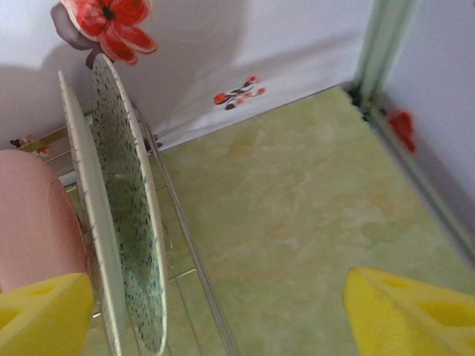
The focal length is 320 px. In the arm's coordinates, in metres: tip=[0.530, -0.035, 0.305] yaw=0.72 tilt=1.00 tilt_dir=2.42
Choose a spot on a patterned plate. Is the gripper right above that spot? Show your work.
Patterned plate: pixel (90, 185)
Where the gripper would land: (274, 336)
Gap right in the picture ≈ -0.080 m
Gap up in the picture ≈ 0.066 m
Picture right, in the arm's axes = (cos(yaw), sin(yaw)) = (cos(0.72), sin(0.72)) = (0.752, 0.659)
Picture up, in the arm's axes = (-sin(yaw), cos(yaw)) = (-0.659, 0.752)
Move = gap right · picture right + gap up · picture up = -0.080 · (0.752, 0.659) + 0.066 · (-0.659, 0.752) = (-0.104, -0.003) m
Goal = tip + move = (0.530, -0.035) + (-0.104, -0.003) = (0.426, -0.038) m
Length of the move = √((-0.104)² + (-0.003)²) = 0.104 m
Lined up (within 0.02 m)? 0.104 ≥ 0.02, so no
